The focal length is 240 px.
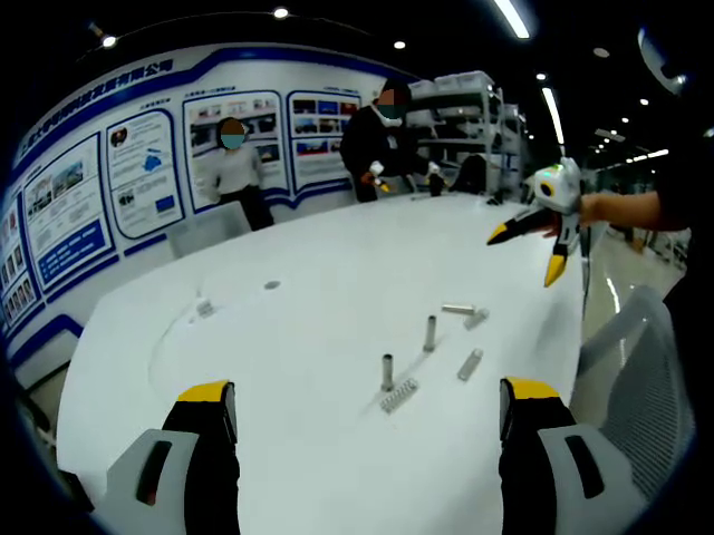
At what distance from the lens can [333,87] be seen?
6.477 ft

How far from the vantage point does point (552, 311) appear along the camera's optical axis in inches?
13.89

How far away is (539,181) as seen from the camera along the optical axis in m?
0.27

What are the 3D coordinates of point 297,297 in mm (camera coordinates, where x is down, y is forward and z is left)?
(49, 476, 137)

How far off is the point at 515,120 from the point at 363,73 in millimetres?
2032

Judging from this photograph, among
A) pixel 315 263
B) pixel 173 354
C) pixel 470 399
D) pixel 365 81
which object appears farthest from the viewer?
pixel 365 81

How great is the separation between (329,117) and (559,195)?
8.225 feet

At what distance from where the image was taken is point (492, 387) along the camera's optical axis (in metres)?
0.24

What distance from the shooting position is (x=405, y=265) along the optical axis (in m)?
0.57

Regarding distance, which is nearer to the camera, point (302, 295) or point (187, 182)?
point (302, 295)

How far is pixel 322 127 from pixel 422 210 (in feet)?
5.63

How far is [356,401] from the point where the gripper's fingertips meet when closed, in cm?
17.0

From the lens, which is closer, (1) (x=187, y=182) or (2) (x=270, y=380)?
(2) (x=270, y=380)

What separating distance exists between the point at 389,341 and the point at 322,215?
904mm

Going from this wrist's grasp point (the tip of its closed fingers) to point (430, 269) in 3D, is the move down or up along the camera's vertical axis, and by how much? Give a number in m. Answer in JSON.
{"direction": "up", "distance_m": 0.068}

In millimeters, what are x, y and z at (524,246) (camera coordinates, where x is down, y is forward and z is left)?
(-87, 647, -531)

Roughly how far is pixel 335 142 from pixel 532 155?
372.0 centimetres

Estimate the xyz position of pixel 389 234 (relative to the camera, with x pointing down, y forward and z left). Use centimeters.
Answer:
(-13.1, 79.5, -8.9)

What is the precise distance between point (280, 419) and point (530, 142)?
5153 millimetres

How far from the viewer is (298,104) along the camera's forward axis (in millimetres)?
1840

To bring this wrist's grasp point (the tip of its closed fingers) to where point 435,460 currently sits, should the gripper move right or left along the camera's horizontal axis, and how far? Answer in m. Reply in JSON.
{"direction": "right", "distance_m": 0.069}

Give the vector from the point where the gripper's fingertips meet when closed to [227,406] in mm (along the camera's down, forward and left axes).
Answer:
(-3, -41, 60)

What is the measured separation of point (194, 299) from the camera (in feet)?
1.59

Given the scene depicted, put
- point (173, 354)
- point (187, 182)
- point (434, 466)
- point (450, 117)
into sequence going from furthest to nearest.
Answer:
point (450, 117), point (187, 182), point (173, 354), point (434, 466)

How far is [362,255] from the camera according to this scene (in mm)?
648

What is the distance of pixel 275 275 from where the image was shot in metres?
0.57
